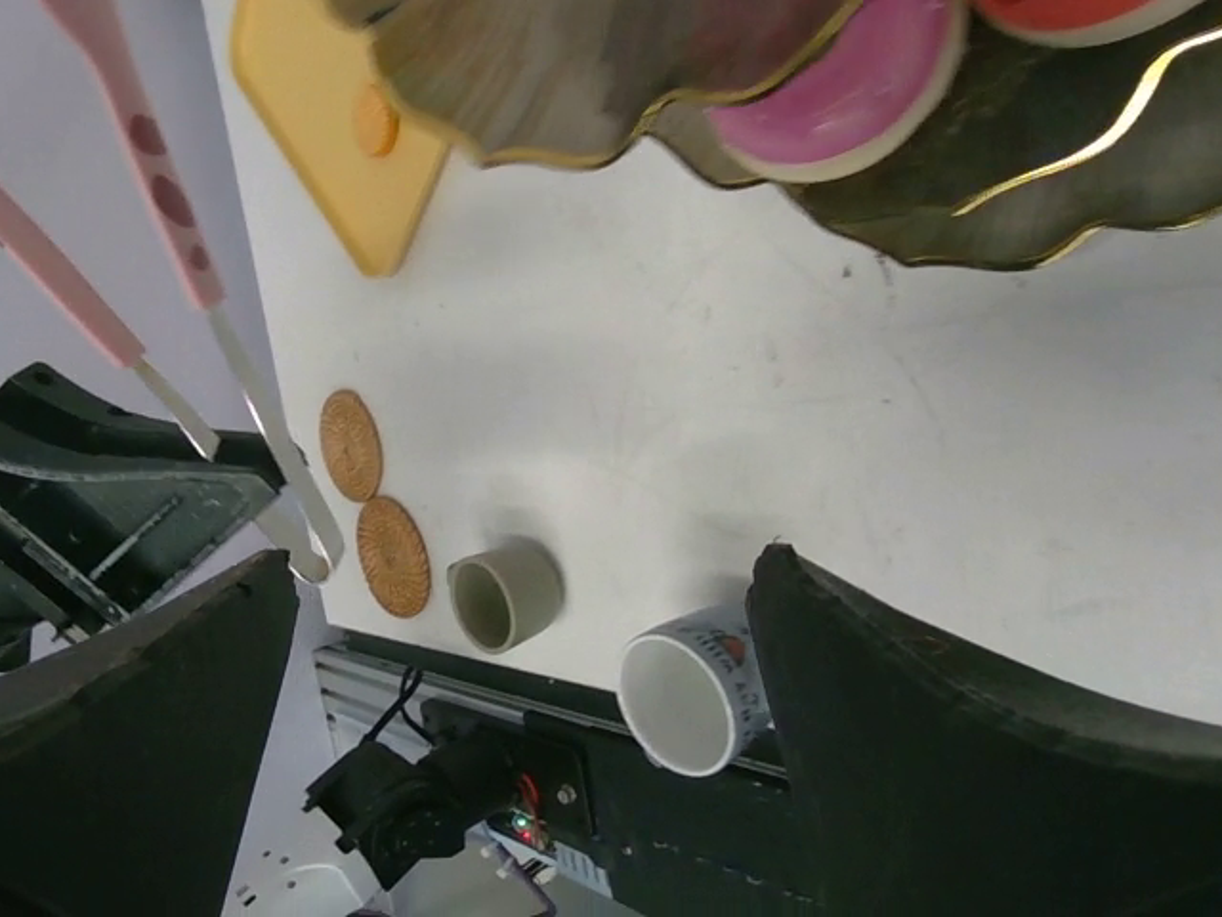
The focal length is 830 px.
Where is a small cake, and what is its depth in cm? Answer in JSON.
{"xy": [821, 128], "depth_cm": 21.0}
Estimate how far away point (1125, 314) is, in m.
0.30
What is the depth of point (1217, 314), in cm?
27.7
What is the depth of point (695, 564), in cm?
46.7
